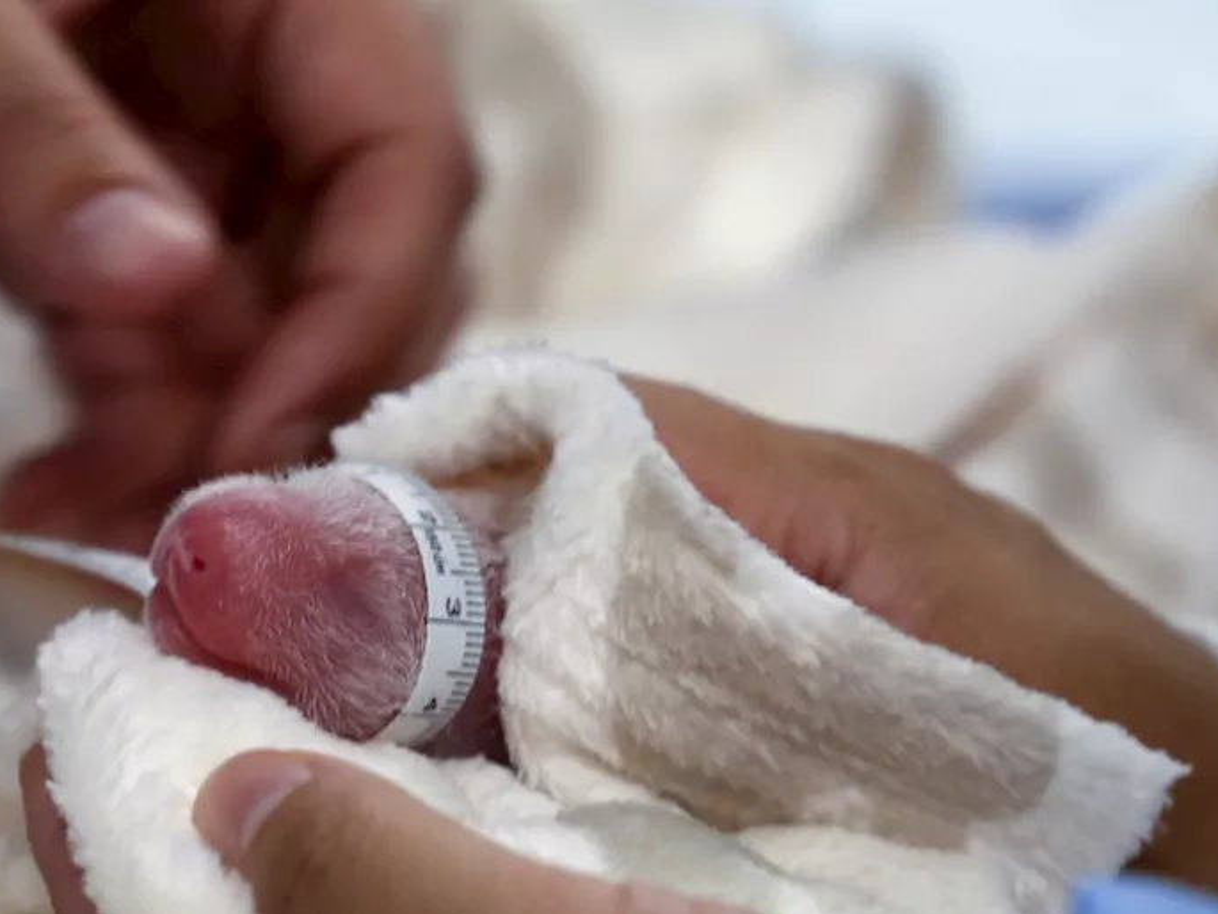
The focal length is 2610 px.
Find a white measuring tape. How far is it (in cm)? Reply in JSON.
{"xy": [438, 568], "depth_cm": 36.9}
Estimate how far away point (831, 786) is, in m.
0.38
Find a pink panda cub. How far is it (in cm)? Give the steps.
Location: (320, 598)
Endpoints: (160, 534), (493, 671)
Size in the image = sqrt((493 - 160)**2 + (671 - 534)**2) = 360 px
Actual size ~ 5.0 cm
Depth = focal length * actual size / size in the image = 2610 * 5.0 / 360 = 36.2 cm
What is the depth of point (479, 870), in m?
0.32
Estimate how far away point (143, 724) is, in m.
0.35
